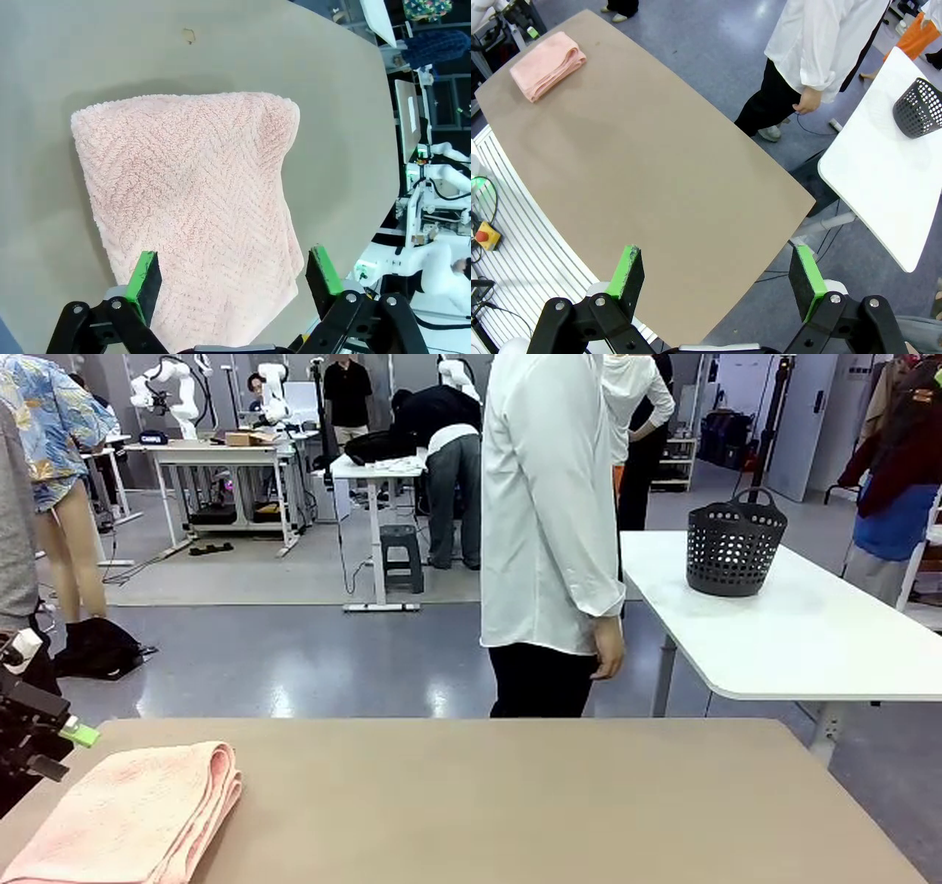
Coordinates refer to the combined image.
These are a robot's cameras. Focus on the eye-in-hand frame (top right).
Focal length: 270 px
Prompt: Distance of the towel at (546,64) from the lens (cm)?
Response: 72.6 centimetres

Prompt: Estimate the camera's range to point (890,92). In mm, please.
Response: 1024 millimetres

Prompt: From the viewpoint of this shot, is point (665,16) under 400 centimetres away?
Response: yep

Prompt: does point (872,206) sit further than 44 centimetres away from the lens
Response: yep

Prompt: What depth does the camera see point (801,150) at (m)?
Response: 1.904 metres

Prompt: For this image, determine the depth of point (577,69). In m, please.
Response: 0.795 metres

